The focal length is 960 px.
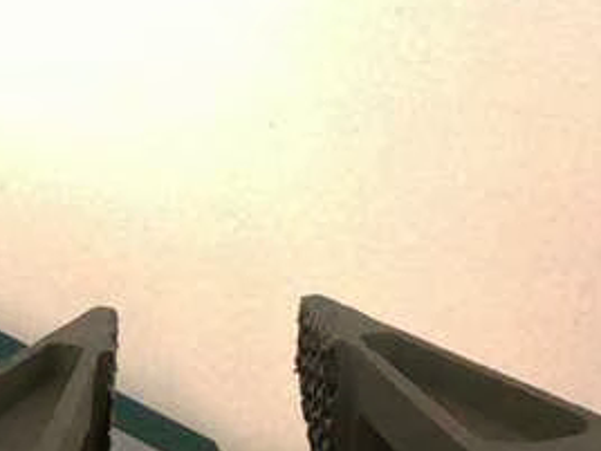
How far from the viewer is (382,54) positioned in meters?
0.450

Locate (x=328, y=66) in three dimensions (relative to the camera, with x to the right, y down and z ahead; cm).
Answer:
(1.2, -7.5, 44.9)

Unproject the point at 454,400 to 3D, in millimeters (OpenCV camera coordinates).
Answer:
(16, 18, 106)

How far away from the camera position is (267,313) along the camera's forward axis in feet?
1.334

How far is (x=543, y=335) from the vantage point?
0.401 metres

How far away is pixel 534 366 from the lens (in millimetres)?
397

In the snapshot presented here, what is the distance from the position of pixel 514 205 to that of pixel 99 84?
7.73 inches

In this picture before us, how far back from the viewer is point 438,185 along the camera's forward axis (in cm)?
42.6

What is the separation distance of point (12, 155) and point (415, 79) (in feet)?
0.625

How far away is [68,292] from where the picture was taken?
411 mm

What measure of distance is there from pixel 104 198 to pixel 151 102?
53 mm

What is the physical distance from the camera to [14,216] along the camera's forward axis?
0.425 metres

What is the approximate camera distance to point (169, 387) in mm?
396

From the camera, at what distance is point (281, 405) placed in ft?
1.288

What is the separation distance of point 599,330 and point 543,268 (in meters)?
0.032

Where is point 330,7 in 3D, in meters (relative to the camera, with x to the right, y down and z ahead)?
(0.013, -0.105, 0.461)
